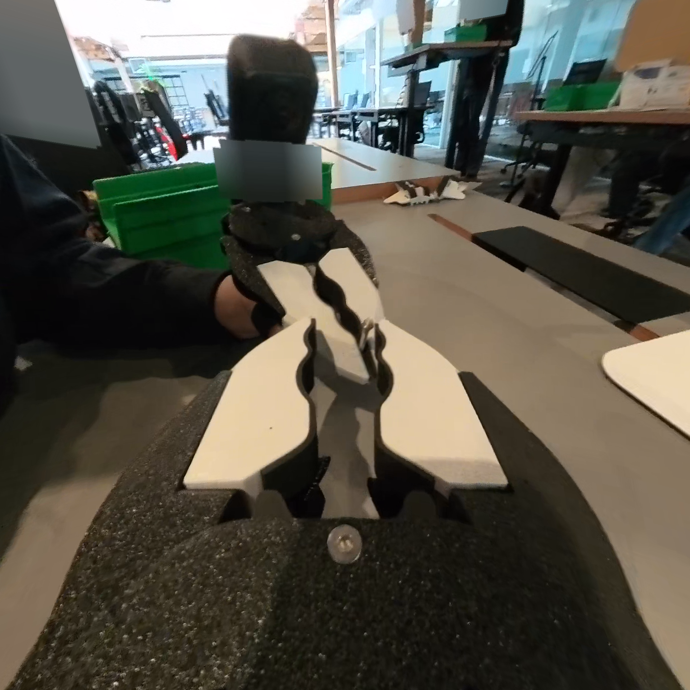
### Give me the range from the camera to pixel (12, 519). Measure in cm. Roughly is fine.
16

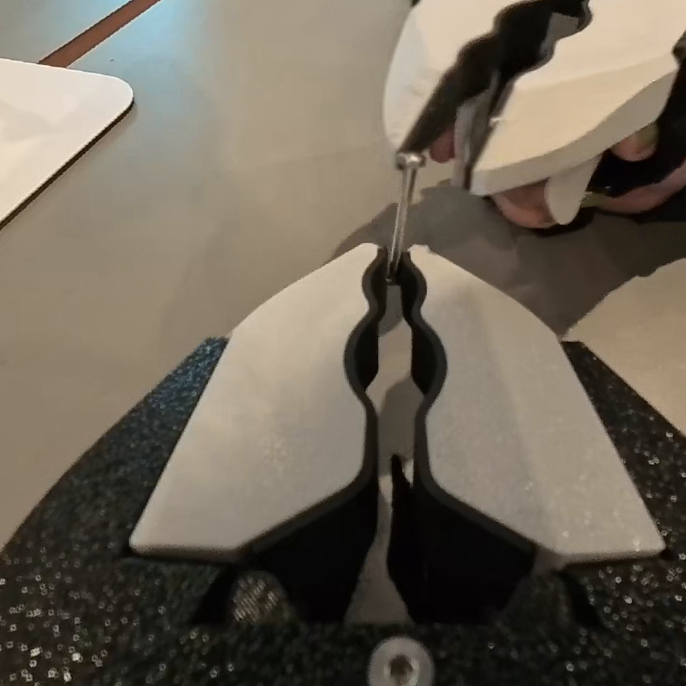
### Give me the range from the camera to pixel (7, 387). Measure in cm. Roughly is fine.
21

